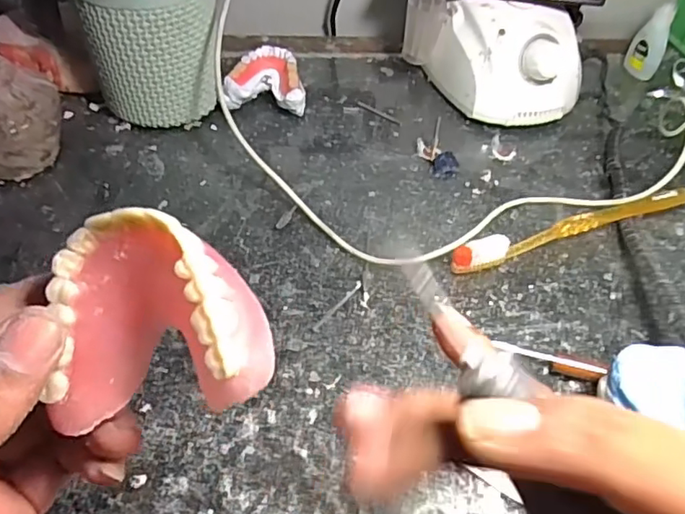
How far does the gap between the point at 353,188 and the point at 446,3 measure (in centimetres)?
17.8

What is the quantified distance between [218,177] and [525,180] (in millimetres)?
223

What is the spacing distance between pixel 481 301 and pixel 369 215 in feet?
0.317

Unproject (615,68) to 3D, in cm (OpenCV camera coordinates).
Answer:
(26.7, -18.5, 54.7)

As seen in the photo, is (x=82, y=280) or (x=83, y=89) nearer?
(x=82, y=280)

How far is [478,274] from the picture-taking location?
0.355m

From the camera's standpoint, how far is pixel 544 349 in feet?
1.053

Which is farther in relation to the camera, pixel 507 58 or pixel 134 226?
pixel 507 58

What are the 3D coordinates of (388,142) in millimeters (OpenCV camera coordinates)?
(36, -89, 441)

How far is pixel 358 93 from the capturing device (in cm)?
48.2

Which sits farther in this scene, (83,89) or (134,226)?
(83,89)

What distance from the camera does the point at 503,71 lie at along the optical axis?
0.432 metres

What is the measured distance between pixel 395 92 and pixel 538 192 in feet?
0.506

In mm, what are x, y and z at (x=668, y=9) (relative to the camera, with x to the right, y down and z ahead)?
(283, -215, 484)

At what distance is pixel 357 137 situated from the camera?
0.442m

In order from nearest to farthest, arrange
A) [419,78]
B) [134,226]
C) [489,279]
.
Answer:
[134,226] → [489,279] → [419,78]

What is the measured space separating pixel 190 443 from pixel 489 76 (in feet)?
1.098

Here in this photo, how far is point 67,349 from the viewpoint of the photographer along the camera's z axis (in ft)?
0.498

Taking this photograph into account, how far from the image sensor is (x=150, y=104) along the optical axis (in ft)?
1.340

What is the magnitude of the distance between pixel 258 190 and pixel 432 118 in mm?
165

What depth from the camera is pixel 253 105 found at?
46.4 centimetres

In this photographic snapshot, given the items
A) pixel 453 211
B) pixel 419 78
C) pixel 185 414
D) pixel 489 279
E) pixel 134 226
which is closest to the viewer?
pixel 134 226

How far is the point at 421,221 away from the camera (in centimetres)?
38.6
